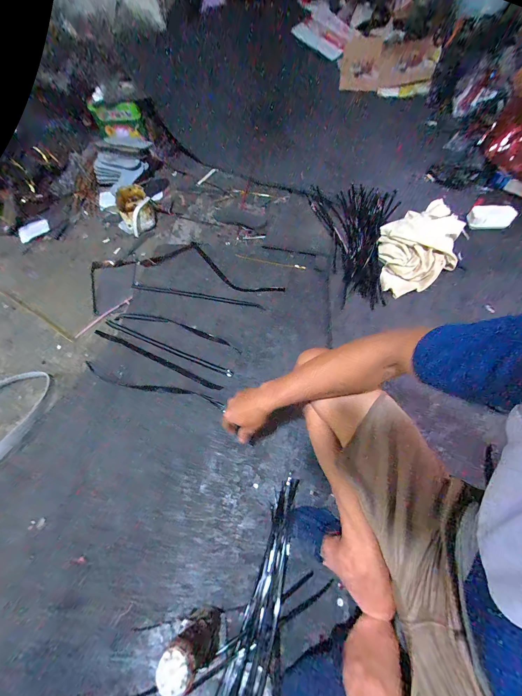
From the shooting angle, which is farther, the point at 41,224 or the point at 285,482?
the point at 41,224

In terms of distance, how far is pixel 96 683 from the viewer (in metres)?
0.45

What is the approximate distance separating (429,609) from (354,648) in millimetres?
182

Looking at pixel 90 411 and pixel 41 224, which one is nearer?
pixel 90 411

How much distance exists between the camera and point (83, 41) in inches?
44.05

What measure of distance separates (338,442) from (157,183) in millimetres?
1505

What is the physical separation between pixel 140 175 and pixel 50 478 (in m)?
1.28

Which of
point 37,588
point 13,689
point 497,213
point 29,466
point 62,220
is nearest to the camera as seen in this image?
point 13,689

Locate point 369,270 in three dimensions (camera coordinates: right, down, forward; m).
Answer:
(0.355, -0.253, 0.851)

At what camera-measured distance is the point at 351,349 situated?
2.643ft

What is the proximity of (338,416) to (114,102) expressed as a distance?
66.35 inches

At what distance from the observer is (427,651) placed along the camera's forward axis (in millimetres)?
323

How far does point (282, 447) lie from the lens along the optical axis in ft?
2.19

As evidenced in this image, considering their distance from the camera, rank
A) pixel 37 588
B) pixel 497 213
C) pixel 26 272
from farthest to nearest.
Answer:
pixel 26 272 > pixel 497 213 > pixel 37 588

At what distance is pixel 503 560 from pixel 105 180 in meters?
1.73

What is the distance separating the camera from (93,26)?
43.54 inches

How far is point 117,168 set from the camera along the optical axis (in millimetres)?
1256

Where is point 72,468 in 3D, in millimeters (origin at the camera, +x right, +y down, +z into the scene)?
(-481, 306, 666)

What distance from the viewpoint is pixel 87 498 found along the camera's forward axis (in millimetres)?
626

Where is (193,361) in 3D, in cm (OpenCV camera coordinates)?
(-19.8, 3.9, 76.8)

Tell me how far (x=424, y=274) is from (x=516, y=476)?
2.418 ft

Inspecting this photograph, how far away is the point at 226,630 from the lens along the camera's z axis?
0.49 meters

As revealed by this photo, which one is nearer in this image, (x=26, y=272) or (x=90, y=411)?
(x=90, y=411)
